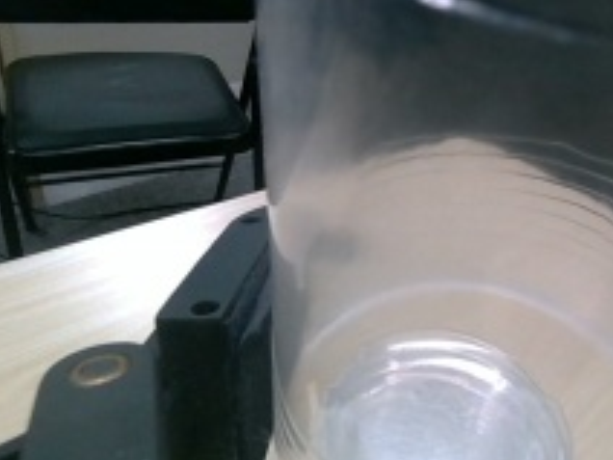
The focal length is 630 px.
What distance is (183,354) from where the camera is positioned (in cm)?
7.5

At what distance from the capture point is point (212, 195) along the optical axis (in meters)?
1.539

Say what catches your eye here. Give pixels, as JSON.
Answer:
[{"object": "cup", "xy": [611, 218]}]

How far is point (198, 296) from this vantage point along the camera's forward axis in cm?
7.8

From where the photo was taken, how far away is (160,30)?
138.2cm

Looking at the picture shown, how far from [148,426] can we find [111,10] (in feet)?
3.216

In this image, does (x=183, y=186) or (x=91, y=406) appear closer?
(x=91, y=406)

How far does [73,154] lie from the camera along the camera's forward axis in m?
1.030

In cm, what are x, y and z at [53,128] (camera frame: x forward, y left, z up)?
(104.3, 38.4, 15.9)

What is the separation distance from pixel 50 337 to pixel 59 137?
0.716m

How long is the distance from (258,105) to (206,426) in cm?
113.3

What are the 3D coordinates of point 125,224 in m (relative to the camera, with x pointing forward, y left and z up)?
(1.426, 0.377, 0.015)

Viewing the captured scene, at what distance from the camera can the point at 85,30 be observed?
4.355 ft

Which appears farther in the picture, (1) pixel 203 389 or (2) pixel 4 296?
(2) pixel 4 296

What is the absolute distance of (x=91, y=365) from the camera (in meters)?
0.073

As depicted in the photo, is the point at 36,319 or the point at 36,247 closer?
the point at 36,319

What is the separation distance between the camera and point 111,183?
1547mm

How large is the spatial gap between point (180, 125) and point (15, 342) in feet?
2.471
